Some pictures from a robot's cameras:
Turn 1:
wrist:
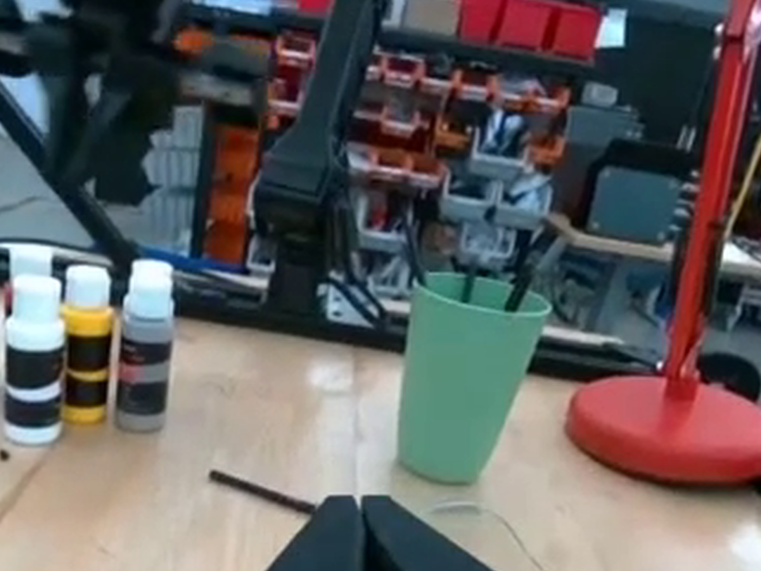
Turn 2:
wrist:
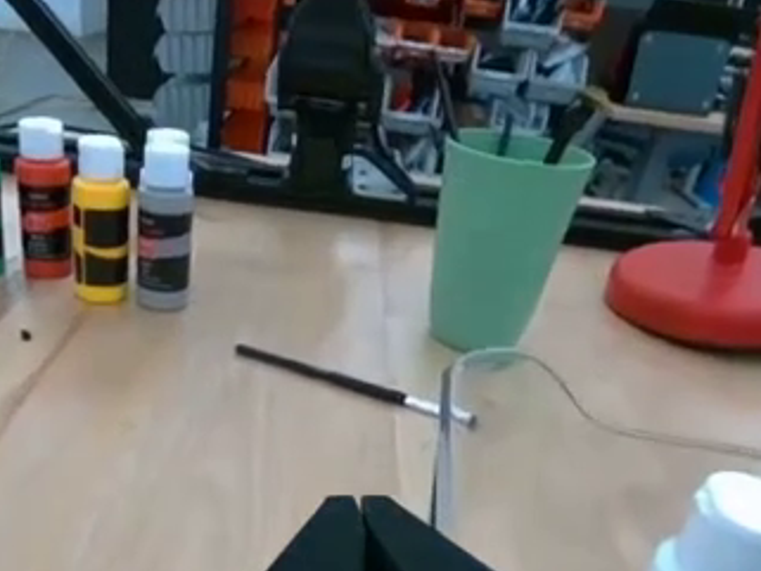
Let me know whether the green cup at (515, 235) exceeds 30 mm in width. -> yes
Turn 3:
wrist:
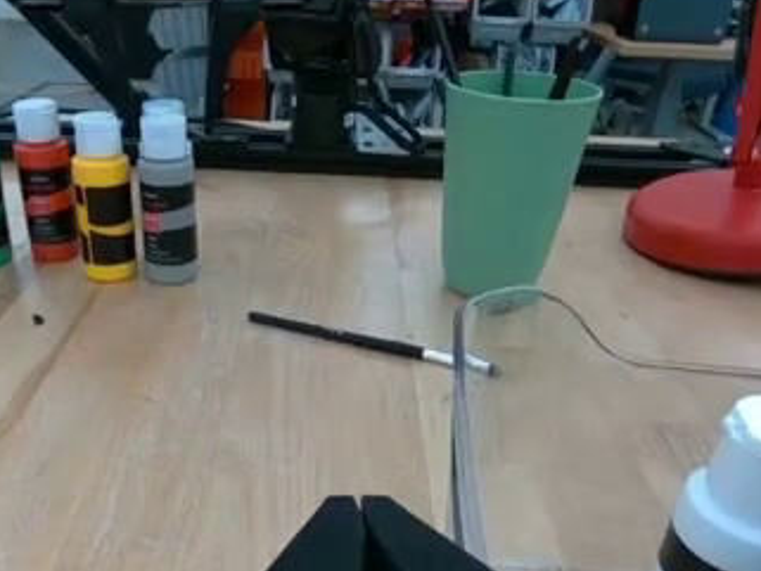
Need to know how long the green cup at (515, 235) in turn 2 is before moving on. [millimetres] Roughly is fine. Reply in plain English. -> I'd put the green cup at (515, 235) in turn 2 at 134 mm.
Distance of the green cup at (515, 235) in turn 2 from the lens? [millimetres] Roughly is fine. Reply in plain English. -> 441 mm or so.
